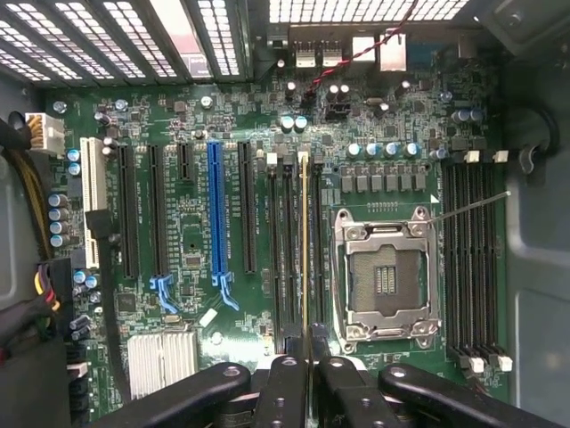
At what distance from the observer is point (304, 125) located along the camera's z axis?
0.784 feet

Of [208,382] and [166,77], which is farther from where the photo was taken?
[166,77]

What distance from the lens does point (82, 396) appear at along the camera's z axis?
24.0 centimetres

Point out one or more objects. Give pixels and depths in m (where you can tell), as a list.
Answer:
- motherboard (197, 258): 0.245 m
- ram (305, 249)
- CPU socket (386, 276): 0.249 m

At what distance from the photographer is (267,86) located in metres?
0.246

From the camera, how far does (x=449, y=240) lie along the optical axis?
0.248m

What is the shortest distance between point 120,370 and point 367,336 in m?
0.174

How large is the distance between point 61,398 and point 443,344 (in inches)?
10.16

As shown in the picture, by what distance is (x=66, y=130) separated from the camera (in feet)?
0.787

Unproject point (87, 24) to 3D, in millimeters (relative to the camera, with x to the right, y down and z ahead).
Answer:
(-92, -91, 163)

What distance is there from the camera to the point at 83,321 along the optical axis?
0.779 ft

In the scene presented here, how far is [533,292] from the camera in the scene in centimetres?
23.4

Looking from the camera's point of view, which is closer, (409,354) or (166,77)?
(166,77)

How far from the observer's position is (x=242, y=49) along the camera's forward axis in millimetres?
197

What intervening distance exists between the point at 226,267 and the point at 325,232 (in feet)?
0.240

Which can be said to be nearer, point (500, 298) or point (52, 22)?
point (52, 22)

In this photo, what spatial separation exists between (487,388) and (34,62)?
37.0cm

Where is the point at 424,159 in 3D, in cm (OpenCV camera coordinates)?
(10.1, -4.3, 25.1)
